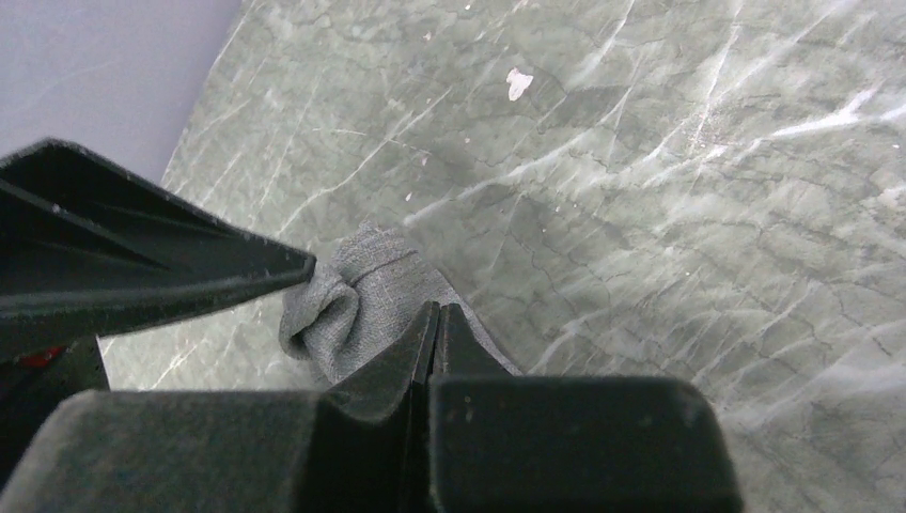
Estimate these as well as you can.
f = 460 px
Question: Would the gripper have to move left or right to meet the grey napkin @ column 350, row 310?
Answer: left

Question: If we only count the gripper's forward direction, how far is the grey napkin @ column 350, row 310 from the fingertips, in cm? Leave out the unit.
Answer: 1.0

